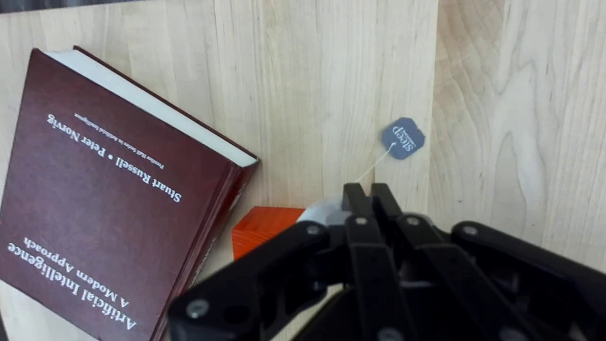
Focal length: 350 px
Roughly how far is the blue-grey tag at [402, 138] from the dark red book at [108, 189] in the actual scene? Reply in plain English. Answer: About 249 millimeters apart.
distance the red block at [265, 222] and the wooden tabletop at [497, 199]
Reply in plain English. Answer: The distance is about 181 millimeters.
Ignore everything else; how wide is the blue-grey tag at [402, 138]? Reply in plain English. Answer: Best guess: 29 millimeters.
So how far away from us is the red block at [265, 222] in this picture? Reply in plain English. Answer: Approximately 278 millimeters.
